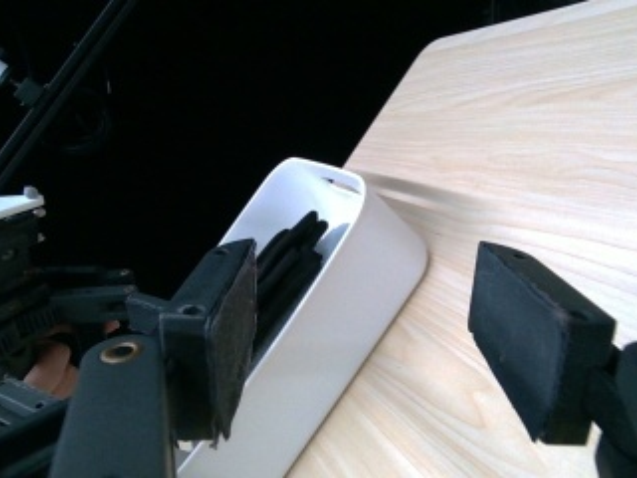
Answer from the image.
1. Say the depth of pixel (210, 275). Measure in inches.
In camera coordinates, pixel (210, 275) has a depth of 3.3 in.
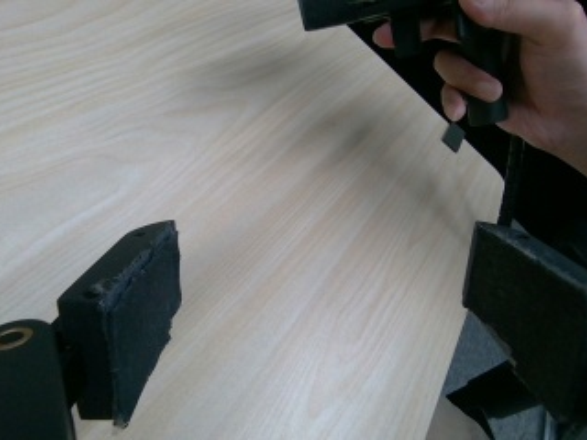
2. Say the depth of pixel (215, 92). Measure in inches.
In camera coordinates, pixel (215, 92) has a depth of 11.6 in.
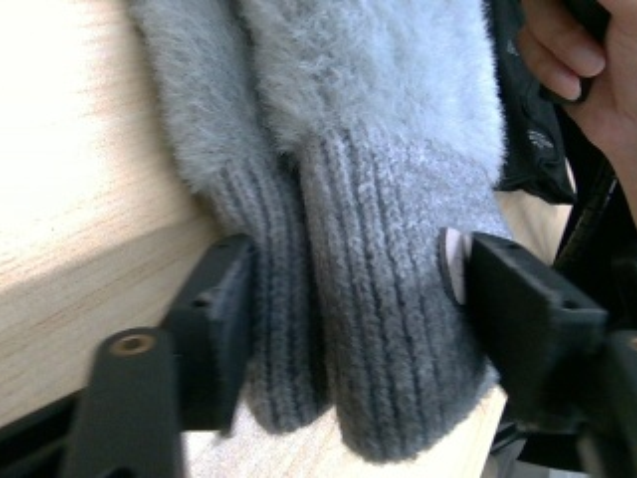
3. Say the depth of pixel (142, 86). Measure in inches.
In camera coordinates, pixel (142, 86) has a depth of 4.6 in.
